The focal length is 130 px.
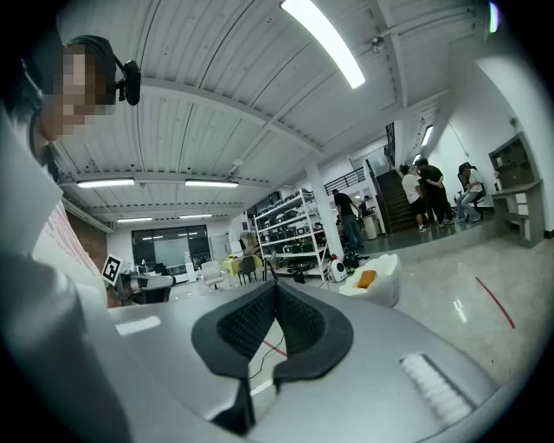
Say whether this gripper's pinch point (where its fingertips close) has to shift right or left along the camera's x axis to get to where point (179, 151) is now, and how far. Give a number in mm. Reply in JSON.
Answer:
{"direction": "left", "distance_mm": 1704}

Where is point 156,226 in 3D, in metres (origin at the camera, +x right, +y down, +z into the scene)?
(-4.788, 0.404, 4.063)

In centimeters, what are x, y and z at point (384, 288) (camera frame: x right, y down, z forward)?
(103.5, 70.4, 96.5)

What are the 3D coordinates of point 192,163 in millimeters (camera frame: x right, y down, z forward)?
(-1695, -1054, 2237)

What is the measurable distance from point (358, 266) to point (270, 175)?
3116 millimetres

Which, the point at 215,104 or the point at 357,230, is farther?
the point at 357,230

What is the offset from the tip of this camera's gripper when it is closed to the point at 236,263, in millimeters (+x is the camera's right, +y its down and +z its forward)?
(-1033, 1147, 3018)

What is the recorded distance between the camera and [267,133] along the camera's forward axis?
2.081 meters

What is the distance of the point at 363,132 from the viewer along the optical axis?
2.109 meters

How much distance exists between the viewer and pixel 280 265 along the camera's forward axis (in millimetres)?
3704

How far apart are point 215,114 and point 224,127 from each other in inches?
10.75

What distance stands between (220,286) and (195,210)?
2891 mm

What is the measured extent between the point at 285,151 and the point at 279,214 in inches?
68.75

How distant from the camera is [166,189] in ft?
8.996

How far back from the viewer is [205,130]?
1.643 meters

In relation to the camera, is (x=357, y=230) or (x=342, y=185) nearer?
(x=357, y=230)

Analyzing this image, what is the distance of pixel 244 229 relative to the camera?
18.291ft

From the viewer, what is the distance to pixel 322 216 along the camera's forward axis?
286.1cm

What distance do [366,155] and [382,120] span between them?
248.05 inches

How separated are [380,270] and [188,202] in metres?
5.067

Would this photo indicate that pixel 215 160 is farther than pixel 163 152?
Yes

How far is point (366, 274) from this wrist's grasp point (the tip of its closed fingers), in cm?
188.2

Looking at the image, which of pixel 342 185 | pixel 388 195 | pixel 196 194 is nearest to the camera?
pixel 196 194

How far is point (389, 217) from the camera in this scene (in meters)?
3.653

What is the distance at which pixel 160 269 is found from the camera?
3832mm

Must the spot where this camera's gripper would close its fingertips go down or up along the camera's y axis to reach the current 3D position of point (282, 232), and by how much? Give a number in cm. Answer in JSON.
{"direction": "down", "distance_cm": 36.7}

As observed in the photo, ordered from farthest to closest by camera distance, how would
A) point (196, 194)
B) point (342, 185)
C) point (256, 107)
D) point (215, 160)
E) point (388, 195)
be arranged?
point (342, 185), point (388, 195), point (196, 194), point (215, 160), point (256, 107)
